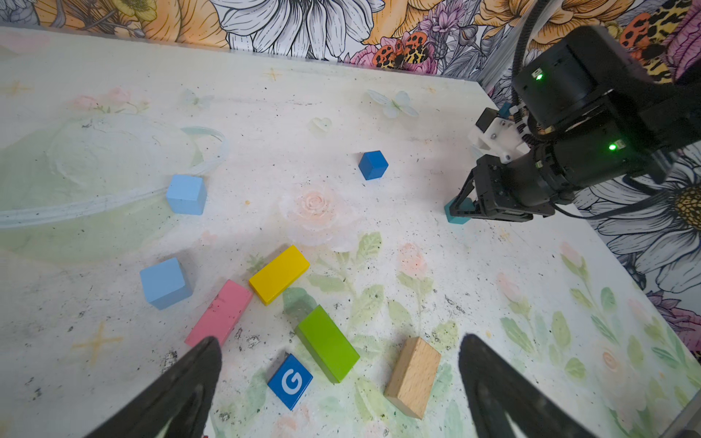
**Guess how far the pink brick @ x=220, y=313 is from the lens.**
around 23.3 cm

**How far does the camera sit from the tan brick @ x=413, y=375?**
around 24.1 cm

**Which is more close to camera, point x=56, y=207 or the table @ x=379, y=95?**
point x=56, y=207

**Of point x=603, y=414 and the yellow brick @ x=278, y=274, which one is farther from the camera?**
point x=603, y=414

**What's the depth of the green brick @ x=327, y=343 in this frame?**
around 23.4 cm

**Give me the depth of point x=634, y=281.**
around 45.6 cm

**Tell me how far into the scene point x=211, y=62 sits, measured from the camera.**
around 42.5 cm

